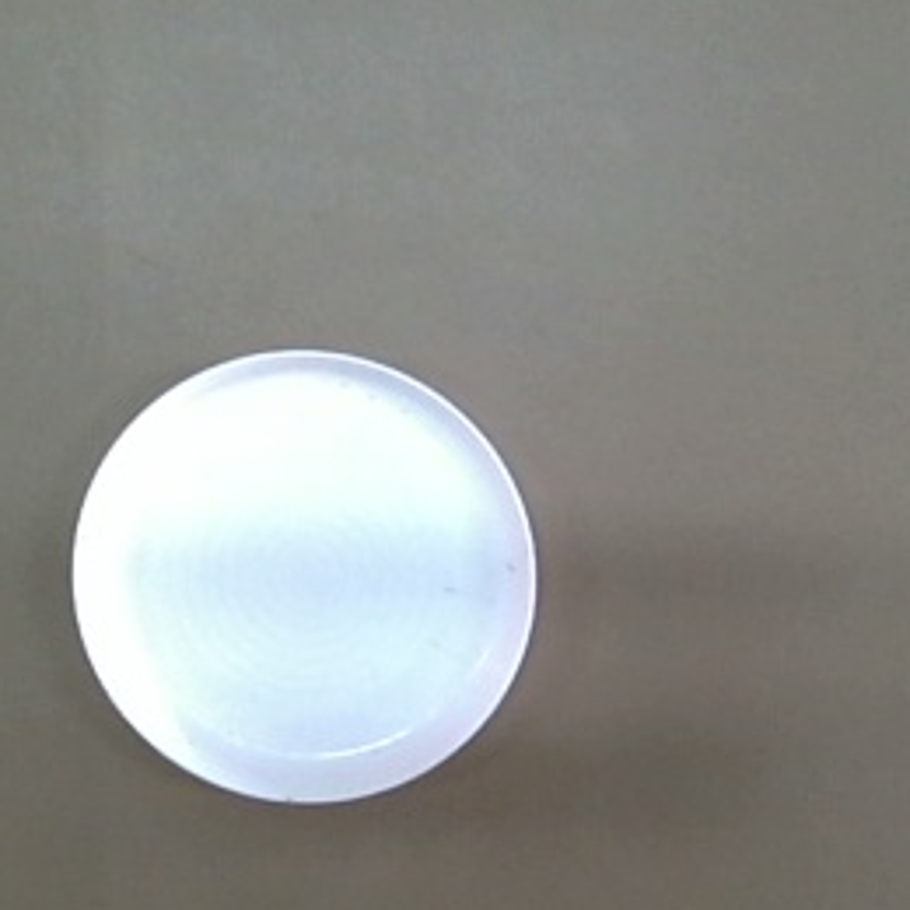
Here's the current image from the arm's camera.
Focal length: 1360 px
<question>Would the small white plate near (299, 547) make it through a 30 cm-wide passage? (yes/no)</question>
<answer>yes</answer>
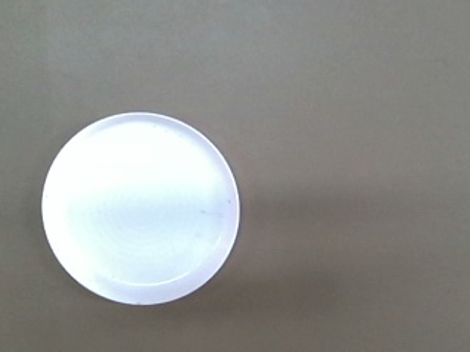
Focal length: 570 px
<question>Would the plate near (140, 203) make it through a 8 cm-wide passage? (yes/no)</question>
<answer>no</answer>
